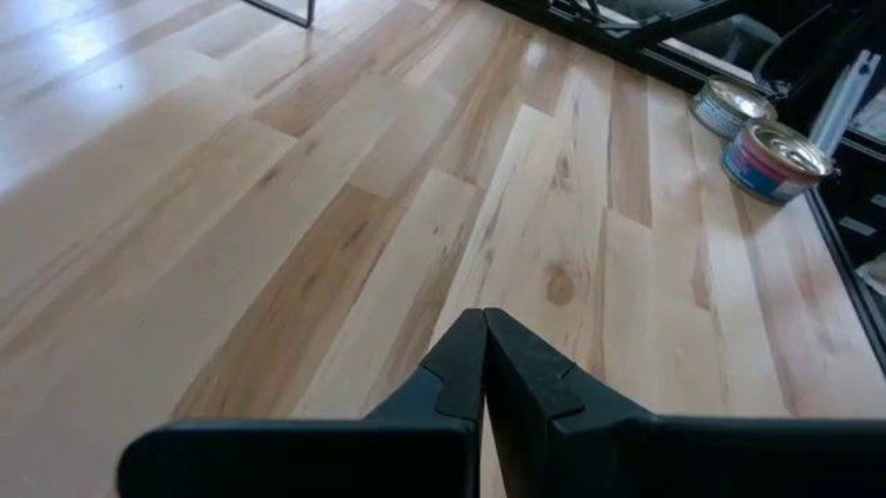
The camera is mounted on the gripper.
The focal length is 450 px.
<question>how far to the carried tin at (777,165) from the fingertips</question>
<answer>about 0.438 metres</answer>
